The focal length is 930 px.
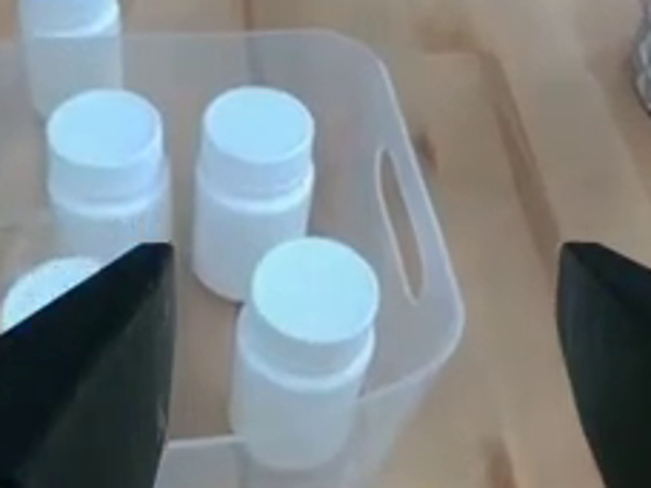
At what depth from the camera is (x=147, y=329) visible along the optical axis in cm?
8.6

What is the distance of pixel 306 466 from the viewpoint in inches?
11.41

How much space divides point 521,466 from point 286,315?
112 millimetres

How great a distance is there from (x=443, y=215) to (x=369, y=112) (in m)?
0.082

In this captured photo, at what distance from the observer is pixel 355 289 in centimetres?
26.0

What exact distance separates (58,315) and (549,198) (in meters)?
0.332

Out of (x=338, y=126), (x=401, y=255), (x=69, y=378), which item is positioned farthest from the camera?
(x=401, y=255)

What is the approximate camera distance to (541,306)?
358 mm

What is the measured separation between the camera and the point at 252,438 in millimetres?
282

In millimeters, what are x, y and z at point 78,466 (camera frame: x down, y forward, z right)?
(16, 70, -18)

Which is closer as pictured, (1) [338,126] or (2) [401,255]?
(1) [338,126]

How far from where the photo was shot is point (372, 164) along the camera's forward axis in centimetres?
31.8

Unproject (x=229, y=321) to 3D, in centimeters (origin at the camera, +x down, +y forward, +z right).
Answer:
(2.7, 33.6, -3.4)

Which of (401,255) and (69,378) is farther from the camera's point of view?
(401,255)

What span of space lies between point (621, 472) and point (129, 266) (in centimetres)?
5.5

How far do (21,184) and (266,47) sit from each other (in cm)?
12.2

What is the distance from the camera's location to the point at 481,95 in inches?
16.98

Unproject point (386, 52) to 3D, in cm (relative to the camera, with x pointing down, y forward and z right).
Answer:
(-9.3, 44.5, 3.0)

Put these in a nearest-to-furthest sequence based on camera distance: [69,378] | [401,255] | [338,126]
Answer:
[69,378] < [338,126] < [401,255]

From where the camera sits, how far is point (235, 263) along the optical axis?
0.317 meters

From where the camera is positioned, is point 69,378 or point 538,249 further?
point 538,249

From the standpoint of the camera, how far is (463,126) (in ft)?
1.369
